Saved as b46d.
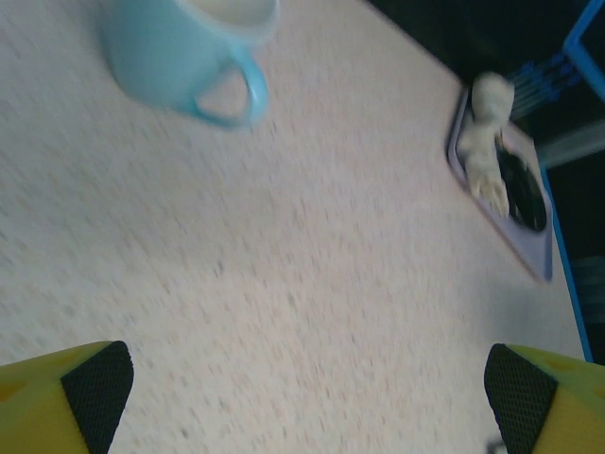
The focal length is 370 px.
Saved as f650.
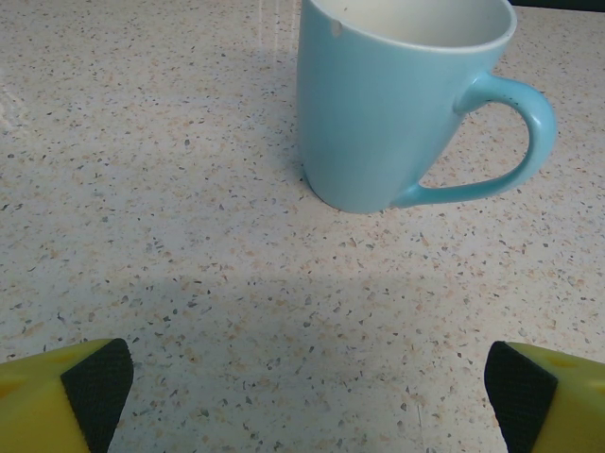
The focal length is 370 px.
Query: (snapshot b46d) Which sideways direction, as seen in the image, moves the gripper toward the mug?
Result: Left
